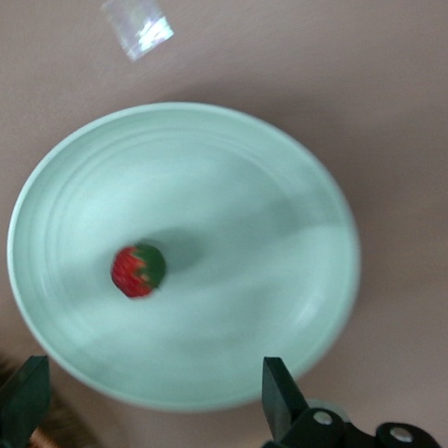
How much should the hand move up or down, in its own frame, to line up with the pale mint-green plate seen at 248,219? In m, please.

Up: 0.063 m.

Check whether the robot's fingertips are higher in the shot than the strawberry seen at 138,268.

No.

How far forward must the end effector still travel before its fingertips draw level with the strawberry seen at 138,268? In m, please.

0.042 m.

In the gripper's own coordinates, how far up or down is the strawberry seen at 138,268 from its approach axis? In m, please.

Up: 0.036 m.

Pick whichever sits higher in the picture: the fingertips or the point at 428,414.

The fingertips.

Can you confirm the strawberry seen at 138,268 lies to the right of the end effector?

No.

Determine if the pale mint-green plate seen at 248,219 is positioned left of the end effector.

No.

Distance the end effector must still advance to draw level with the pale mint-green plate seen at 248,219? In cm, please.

5.5 cm.

